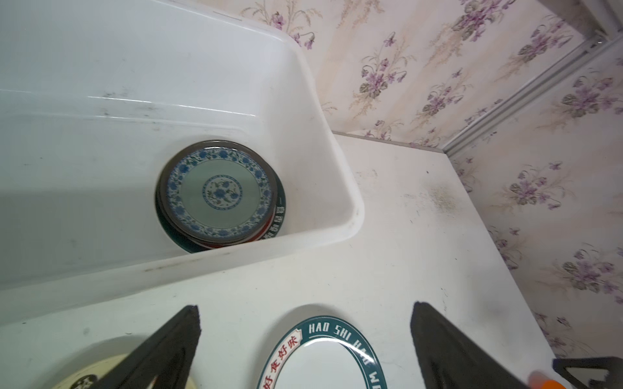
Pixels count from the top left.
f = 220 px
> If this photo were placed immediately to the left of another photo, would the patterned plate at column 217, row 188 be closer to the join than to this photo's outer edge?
no
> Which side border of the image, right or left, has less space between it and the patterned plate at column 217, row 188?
left
